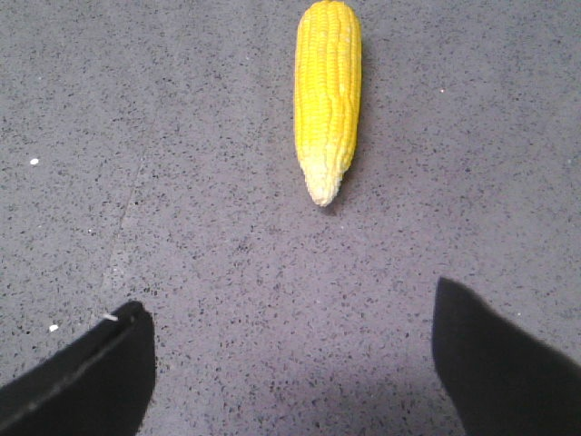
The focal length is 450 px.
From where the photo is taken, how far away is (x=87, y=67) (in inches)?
15.27

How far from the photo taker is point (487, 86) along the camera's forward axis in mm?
368

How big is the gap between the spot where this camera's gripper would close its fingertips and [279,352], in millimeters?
148

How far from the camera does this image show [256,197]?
31.3 centimetres

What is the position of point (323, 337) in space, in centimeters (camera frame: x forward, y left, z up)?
(25.9, -2.1, -7.5)

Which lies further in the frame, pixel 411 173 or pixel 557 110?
pixel 557 110

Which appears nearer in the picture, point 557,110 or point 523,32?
point 557,110

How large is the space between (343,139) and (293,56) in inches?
5.31

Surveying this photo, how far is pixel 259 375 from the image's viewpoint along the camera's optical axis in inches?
9.79

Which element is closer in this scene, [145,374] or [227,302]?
[145,374]

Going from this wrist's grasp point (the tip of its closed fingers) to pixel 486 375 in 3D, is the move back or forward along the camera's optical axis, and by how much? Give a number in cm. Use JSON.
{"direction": "back", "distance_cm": 2.6}

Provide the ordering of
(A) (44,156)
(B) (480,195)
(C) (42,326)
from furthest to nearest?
1. (A) (44,156)
2. (B) (480,195)
3. (C) (42,326)

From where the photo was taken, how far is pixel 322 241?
294 millimetres

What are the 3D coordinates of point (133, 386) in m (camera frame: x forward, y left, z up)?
(0.101, 0.035, -0.040)

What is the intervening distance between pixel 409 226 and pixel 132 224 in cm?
18.6

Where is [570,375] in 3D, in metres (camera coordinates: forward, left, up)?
(0.075, -0.047, -0.028)

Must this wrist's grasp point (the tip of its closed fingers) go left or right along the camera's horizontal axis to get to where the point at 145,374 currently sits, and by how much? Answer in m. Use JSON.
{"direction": "left", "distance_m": 0.037}

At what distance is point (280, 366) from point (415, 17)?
337 millimetres

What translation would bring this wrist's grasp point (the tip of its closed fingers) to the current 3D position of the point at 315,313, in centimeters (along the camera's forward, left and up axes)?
(15.0, -1.4, -3.2)

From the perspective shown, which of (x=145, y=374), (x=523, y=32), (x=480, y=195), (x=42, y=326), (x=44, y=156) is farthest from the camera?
(x=523, y=32)

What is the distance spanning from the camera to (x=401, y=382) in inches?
9.66

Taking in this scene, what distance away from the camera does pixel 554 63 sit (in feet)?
1.25

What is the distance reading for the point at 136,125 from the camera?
0.35 metres

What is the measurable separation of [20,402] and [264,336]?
0.644ft

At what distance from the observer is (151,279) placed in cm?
28.1

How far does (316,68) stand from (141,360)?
258 millimetres

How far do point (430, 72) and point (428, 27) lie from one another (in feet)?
0.20
